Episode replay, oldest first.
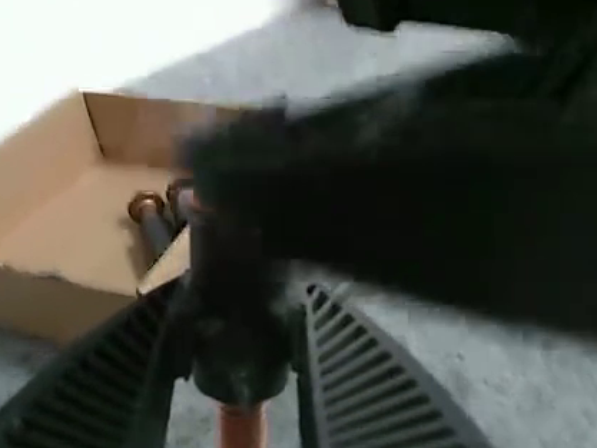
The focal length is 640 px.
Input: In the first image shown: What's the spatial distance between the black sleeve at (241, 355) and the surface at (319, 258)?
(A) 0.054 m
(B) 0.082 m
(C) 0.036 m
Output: A
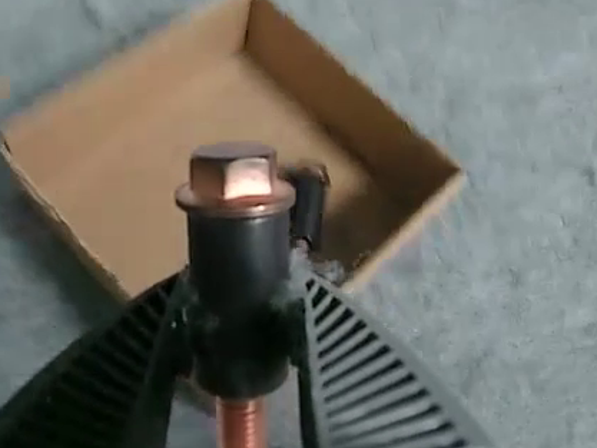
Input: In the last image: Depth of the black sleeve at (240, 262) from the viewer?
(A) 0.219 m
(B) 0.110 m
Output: B
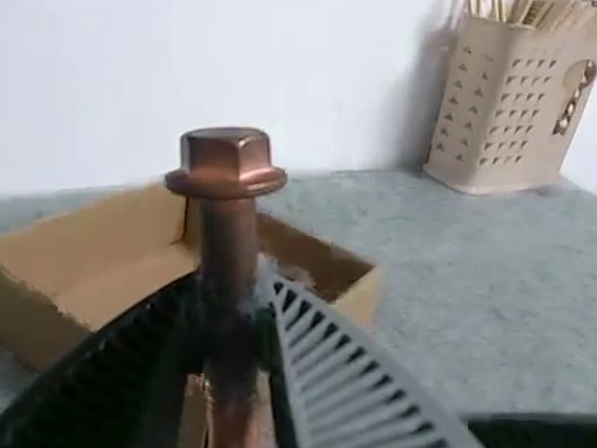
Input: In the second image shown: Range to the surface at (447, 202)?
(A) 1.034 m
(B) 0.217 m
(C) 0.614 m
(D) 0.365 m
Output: D
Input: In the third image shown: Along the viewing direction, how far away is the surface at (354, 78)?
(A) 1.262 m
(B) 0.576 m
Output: B
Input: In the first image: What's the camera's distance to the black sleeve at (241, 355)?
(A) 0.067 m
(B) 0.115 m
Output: B
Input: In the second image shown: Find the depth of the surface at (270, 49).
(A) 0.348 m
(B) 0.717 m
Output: A
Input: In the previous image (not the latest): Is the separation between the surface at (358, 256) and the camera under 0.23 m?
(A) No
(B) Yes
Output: A
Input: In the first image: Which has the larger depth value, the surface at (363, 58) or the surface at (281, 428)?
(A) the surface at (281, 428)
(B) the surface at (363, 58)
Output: B
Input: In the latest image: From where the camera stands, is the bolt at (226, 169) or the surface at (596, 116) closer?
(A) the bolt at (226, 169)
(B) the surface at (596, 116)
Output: A
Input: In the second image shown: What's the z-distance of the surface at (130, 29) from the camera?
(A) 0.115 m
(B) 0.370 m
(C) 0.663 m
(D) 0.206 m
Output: B
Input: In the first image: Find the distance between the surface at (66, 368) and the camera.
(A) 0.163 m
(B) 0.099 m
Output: B
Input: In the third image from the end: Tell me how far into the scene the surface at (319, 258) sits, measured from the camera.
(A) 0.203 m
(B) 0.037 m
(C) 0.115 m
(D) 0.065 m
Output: D
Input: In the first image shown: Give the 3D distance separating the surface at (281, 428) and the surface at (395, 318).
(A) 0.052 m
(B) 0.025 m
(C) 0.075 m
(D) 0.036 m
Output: C
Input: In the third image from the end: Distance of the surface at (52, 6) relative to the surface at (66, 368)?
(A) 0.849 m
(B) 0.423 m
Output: B
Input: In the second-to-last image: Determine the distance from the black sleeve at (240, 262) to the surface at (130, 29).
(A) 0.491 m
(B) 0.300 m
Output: B
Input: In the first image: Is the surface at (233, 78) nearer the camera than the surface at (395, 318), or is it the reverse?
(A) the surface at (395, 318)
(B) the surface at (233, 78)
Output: A
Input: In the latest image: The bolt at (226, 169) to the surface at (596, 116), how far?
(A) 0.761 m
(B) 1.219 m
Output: A
